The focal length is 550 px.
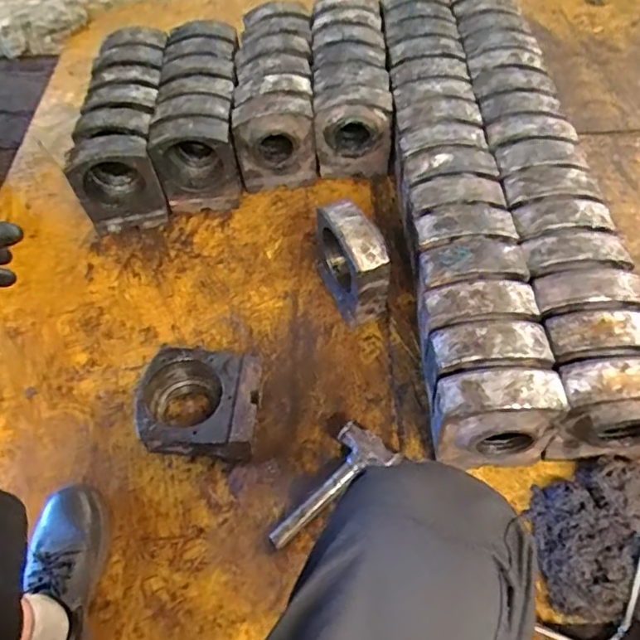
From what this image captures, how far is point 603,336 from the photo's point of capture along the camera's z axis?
0.745 metres

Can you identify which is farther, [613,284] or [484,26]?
[484,26]

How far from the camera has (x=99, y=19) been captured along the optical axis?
863 mm

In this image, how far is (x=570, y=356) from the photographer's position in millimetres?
755

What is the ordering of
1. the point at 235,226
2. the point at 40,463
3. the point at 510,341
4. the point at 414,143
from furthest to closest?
the point at 235,226 → the point at 414,143 → the point at 40,463 → the point at 510,341

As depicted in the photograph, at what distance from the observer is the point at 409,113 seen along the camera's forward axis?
101.3cm

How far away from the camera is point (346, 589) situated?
311 mm

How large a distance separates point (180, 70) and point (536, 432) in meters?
0.813

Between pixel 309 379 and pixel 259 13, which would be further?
pixel 259 13

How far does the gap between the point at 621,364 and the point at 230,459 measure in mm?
584

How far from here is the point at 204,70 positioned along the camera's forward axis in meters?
0.974

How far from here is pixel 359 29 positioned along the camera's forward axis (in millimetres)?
1131

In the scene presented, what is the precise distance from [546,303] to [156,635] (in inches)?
28.17

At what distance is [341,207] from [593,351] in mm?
433

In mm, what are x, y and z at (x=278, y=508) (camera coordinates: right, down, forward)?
(-63, 285, 831)

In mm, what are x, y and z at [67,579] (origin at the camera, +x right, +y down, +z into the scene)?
(-322, 330, 702)

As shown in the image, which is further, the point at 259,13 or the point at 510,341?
the point at 259,13

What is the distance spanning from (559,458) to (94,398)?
75.4cm

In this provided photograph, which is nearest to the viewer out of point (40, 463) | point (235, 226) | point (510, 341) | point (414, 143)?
point (510, 341)

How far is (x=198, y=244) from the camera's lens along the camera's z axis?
1067 millimetres

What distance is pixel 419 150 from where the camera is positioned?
0.971m

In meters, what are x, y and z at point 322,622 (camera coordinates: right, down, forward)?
(0.001, 0.170, 0.311)

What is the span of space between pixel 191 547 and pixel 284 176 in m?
0.697
